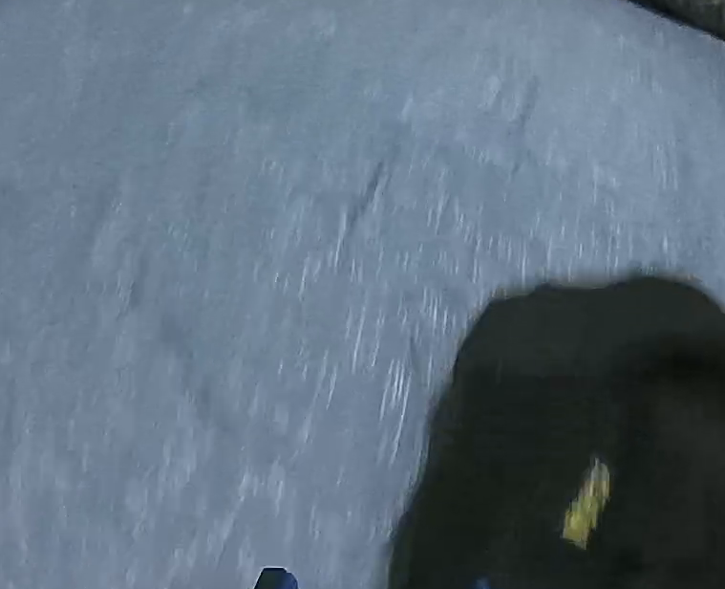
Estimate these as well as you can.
For this image, determine the depth of pixel (x=559, y=446). Report lengths in cm.
About 19.2 cm
For this image, determine the depth of the small yellow tag @ (x=586, y=510). Report lengths in cm.
About 18.5 cm
For this image, determine the depth of pixel (x=598, y=402). Report lengths in cm.
About 19.7 cm
